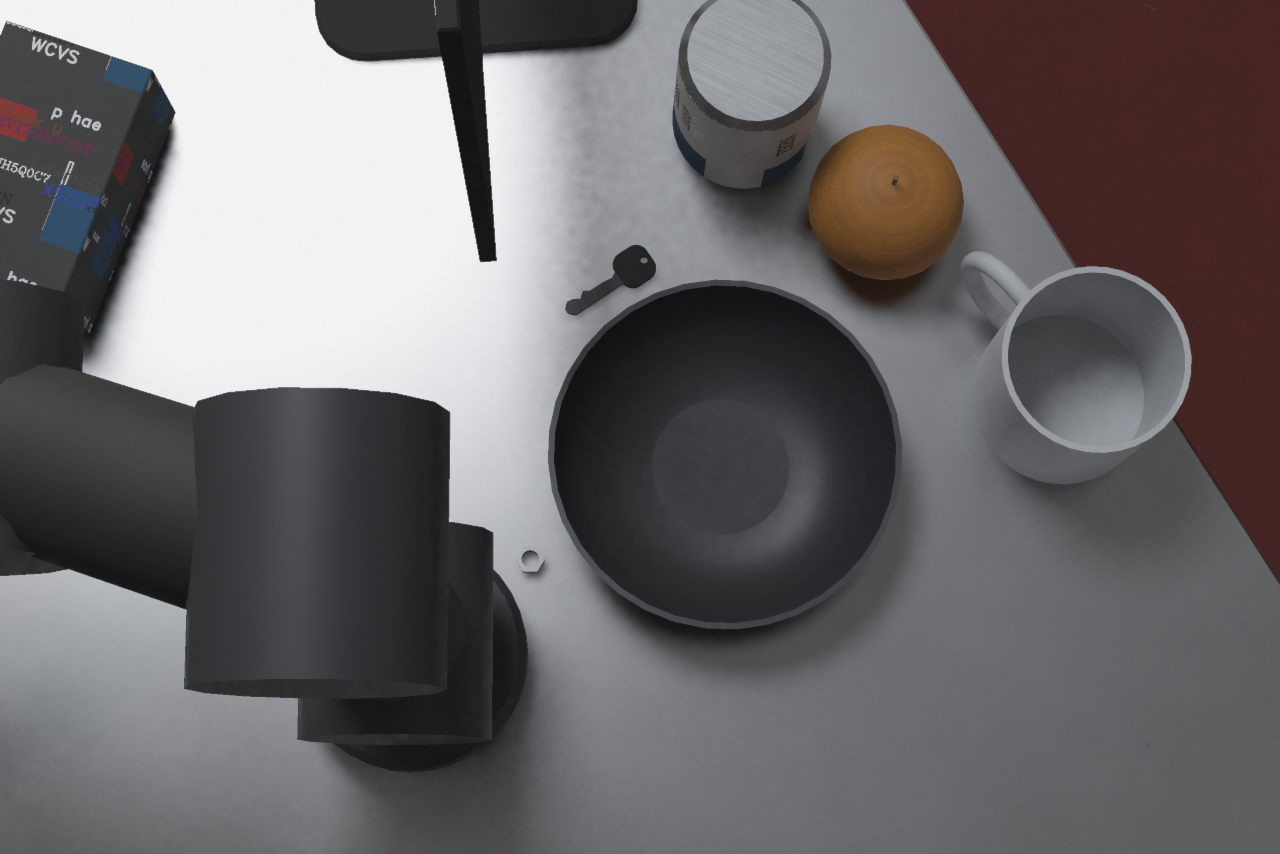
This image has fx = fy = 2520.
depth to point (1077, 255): 2.12 metres.
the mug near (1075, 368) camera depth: 1.30 metres.
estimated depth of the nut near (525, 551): 1.28 metres.
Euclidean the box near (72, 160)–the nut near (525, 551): 0.30 metres.
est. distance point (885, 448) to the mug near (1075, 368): 0.12 metres.
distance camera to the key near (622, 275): 1.31 metres.
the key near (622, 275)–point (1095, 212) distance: 0.91 metres.
